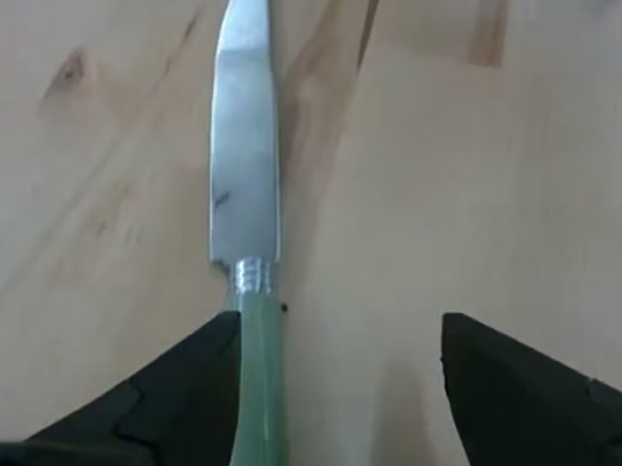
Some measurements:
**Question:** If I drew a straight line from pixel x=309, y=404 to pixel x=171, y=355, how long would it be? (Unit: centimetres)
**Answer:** 5.1

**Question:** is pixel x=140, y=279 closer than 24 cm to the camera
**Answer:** Yes.

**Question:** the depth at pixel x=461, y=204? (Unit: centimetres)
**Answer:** 15.0

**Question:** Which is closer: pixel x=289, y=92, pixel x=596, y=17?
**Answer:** pixel x=289, y=92

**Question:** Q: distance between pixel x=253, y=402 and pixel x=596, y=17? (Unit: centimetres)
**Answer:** 17.4

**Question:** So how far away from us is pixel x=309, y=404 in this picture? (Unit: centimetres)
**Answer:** 12.3

